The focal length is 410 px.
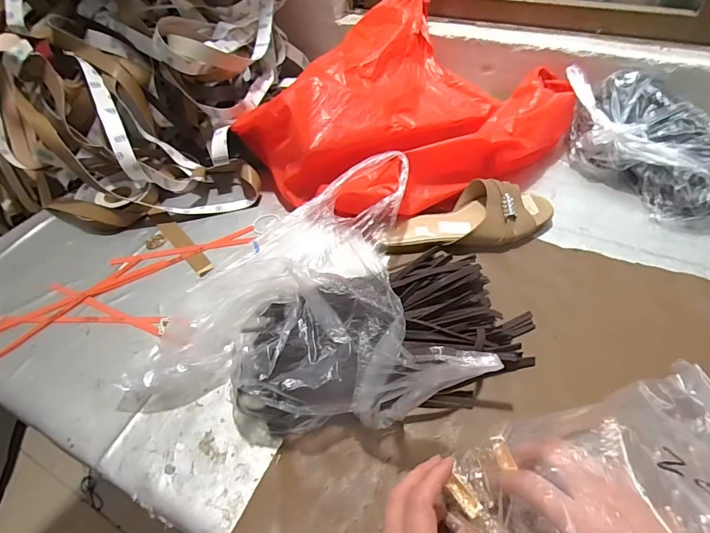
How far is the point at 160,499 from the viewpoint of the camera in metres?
0.34

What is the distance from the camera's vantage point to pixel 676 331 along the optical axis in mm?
419

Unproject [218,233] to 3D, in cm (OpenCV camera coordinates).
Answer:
(-18.9, -4.6, 56.7)

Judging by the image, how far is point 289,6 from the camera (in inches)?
31.94

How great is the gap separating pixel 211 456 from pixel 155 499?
0.05 meters

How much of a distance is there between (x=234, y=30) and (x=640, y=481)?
77.7 centimetres

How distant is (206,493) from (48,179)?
2.182 feet

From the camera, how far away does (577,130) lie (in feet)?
2.07

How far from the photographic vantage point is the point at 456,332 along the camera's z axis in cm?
39.7

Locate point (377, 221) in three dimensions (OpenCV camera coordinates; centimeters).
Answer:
(2.7, -5.4, 48.4)

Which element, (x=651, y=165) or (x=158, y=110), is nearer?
(x=651, y=165)

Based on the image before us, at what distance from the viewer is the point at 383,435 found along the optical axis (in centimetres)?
36.6

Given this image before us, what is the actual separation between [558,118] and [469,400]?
1.514 ft

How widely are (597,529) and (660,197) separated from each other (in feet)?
1.54

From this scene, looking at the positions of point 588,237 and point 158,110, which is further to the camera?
point 158,110

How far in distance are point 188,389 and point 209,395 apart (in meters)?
0.02

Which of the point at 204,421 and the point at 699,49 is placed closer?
the point at 204,421

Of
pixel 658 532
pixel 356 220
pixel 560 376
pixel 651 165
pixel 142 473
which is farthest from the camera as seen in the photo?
pixel 651 165

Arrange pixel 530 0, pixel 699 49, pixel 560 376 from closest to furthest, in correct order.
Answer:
pixel 560 376, pixel 699 49, pixel 530 0

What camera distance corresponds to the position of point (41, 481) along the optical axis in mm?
1150

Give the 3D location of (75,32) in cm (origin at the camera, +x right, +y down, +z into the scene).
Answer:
(-41.7, -34.9, 61.5)

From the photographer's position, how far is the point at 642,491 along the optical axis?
0.853 ft

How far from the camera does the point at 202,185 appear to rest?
2.113ft
